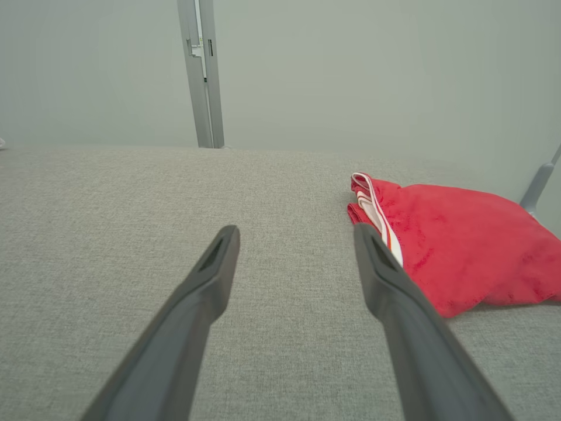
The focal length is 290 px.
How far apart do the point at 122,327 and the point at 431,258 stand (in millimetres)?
246

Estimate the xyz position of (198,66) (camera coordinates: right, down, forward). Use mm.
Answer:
(-198, -352, 702)

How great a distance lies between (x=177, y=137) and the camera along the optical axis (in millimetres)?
802

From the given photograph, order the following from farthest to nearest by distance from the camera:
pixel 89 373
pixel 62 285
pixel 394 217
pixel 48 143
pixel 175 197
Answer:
pixel 48 143 > pixel 175 197 > pixel 394 217 > pixel 62 285 > pixel 89 373

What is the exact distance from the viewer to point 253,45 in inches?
26.67

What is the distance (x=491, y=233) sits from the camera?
262mm

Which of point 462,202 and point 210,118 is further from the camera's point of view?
point 210,118

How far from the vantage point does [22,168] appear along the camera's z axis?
0.395 m

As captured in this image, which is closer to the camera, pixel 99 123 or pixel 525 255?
pixel 525 255

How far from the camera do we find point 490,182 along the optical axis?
2.828 feet

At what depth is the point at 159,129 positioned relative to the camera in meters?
0.790

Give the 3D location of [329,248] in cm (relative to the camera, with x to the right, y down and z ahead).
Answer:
(4.7, 3.6, 27.0)

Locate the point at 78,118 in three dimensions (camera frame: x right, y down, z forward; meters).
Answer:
(-0.549, -0.249, 0.777)

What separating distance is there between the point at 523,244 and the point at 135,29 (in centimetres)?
82.1

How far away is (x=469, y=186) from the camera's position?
401mm

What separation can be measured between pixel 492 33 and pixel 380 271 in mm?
844

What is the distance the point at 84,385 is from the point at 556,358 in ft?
1.051

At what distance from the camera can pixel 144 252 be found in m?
0.259

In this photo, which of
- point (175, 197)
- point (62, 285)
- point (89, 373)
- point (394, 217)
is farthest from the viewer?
point (175, 197)

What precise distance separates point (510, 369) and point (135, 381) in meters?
0.239

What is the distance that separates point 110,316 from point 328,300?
0.163m

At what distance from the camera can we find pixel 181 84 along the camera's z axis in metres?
0.725

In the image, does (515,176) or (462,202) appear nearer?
(462,202)
